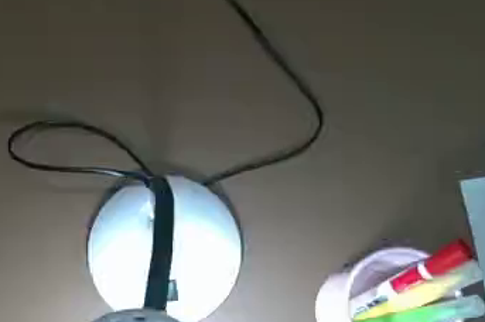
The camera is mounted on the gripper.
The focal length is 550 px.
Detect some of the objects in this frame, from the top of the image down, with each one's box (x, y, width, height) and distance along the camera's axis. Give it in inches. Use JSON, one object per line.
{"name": "red marker", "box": [349, 240, 125, 78], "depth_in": 14.8}
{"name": "yellow marker", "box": [353, 261, 129, 60], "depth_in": 15.8}

